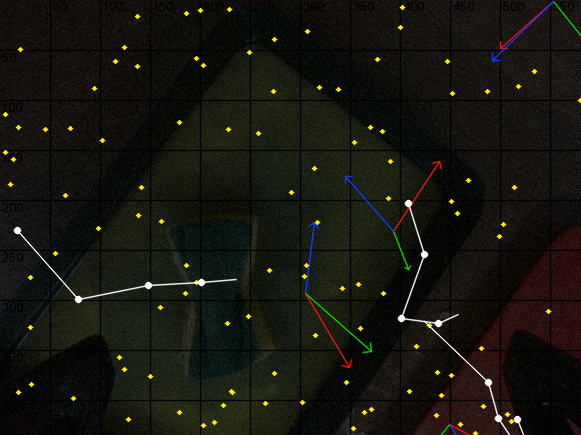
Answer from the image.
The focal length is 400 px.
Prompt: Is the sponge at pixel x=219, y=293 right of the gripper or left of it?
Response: Left.

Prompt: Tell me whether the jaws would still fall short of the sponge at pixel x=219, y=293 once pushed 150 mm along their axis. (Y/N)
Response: N.

